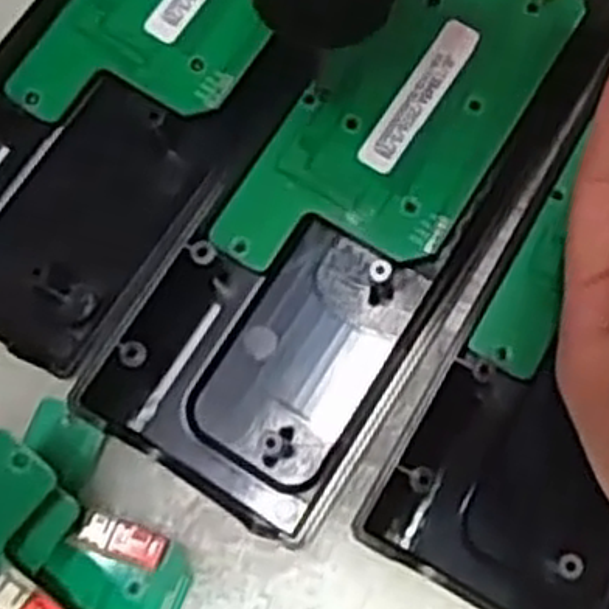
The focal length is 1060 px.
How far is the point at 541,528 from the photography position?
0.28 meters

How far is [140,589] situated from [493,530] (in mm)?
91

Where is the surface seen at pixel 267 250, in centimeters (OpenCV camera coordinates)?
(-1.0, -1.5, 28.8)

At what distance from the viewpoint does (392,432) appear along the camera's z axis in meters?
0.29

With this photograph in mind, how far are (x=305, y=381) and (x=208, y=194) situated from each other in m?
0.06

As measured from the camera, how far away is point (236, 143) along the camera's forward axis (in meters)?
0.29

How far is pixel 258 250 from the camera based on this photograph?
288 mm

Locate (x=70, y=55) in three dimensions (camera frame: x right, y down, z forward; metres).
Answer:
(-0.066, -0.071, 0.302)

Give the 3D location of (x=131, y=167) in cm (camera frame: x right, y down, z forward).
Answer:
(-4.8, -3.9, 30.0)

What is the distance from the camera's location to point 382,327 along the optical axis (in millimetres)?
288

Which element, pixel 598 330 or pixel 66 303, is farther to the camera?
pixel 66 303

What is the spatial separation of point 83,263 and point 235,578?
0.305 ft

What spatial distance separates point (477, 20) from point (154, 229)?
0.11 meters

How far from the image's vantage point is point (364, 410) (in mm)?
286

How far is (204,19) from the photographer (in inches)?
11.76

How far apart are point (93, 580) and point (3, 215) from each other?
10.1 cm

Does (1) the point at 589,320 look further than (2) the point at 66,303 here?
No

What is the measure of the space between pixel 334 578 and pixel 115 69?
151mm

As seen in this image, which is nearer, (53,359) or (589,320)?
(589,320)

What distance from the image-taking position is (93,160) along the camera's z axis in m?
0.30

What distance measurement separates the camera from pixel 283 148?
289mm
